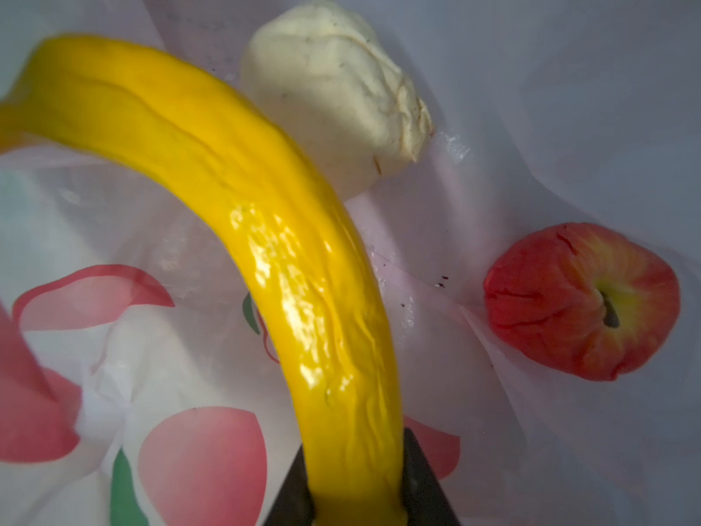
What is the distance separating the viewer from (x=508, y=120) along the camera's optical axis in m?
0.17

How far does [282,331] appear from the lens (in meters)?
0.06

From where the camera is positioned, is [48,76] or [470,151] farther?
[470,151]

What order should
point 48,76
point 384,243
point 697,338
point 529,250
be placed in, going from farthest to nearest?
point 697,338, point 384,243, point 529,250, point 48,76

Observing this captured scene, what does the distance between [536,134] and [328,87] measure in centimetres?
14.4

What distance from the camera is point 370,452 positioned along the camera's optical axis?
6.2cm

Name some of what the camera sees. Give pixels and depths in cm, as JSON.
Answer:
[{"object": "yellow banana", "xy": [282, 254], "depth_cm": 5.8}, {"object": "cream fruit", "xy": [333, 91], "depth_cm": 9.6}, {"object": "red apple", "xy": [582, 300], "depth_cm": 12.4}]

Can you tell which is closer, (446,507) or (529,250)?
(446,507)

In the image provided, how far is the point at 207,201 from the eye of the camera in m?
0.06

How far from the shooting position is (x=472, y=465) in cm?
18.0

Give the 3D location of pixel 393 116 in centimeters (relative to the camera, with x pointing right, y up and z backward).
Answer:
(1.4, 4.6, -10.1)

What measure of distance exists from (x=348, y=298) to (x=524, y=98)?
181mm

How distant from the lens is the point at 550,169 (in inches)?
7.03

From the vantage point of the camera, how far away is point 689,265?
191 millimetres

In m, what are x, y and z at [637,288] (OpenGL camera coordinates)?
(0.125, -0.010, -0.126)

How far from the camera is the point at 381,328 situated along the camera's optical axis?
65mm

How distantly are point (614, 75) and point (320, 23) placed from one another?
193mm

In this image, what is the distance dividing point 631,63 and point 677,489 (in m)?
0.27
